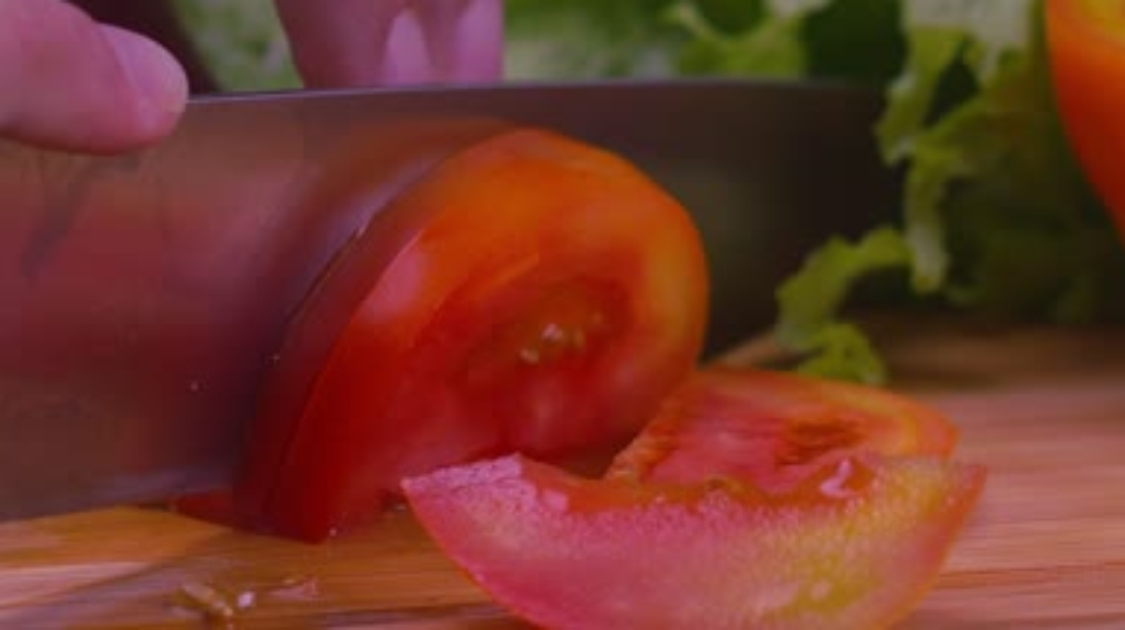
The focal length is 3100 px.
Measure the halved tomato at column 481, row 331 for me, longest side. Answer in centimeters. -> 6.0 centimetres
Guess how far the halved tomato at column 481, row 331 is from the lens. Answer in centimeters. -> 34.9 centimetres
